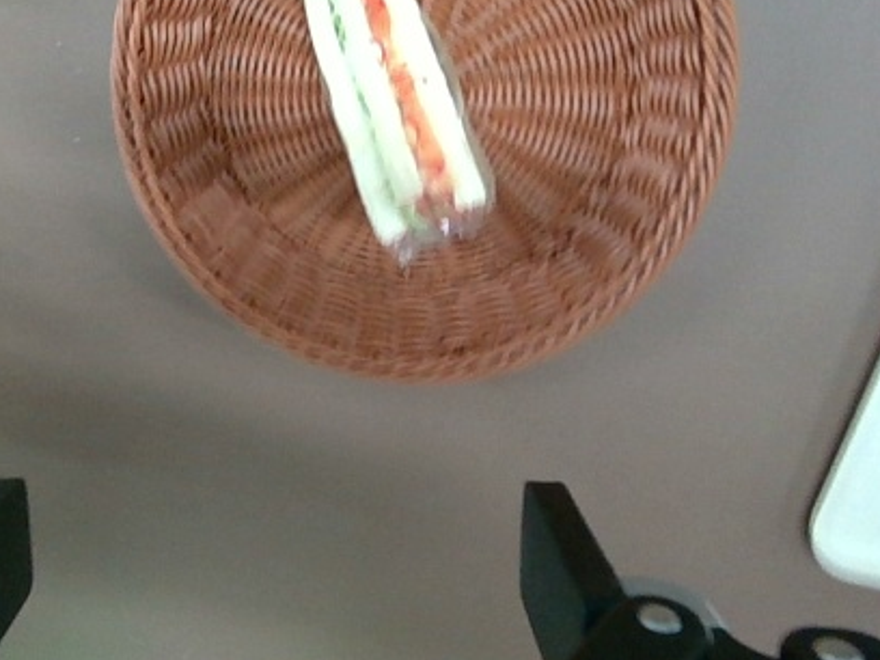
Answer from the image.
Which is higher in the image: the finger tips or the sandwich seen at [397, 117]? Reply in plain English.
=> The sandwich seen at [397, 117] is higher in the image.
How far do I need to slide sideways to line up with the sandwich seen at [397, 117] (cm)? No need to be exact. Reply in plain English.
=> The lateral shift required before the jaws line up with the sandwich seen at [397, 117] is 4 centimeters to the right.
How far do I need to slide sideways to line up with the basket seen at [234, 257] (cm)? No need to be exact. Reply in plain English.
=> The lateral shift required before the jaws line up with the basket seen at [234, 257] is 4 centimeters to the left.
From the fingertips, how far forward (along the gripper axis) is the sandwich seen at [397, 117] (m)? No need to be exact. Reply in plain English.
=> In the pointing direction, the distance still to close between the jaws and the sandwich seen at [397, 117] is 0.20 meters.
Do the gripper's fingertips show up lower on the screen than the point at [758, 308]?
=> Yes.
